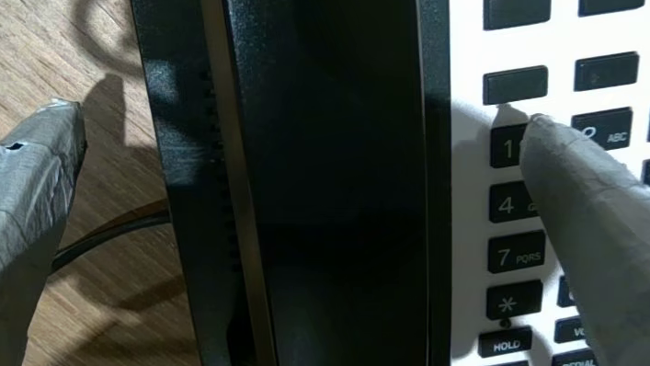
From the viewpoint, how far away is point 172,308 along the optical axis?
0.656 ft

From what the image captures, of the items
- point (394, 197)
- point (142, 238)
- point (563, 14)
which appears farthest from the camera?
point (142, 238)

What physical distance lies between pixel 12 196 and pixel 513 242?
0.410 feet

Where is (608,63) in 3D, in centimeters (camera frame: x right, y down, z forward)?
(6.6, -2.8, 14.8)

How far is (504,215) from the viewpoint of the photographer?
15.9 cm

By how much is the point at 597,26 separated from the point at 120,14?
12.6 centimetres

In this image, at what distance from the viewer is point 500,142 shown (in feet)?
0.496

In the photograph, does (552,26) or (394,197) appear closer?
(394,197)

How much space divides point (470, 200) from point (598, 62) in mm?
43

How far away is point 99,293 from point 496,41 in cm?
14.3

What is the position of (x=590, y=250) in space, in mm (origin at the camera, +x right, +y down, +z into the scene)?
(36, 9, 88)

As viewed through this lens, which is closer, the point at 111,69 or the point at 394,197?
the point at 394,197

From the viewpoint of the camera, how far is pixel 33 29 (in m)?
0.166

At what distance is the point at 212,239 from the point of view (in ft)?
0.472

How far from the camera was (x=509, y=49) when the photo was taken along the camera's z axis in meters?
0.143

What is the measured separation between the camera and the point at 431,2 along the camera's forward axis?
0.136 meters

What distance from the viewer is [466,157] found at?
0.496 feet
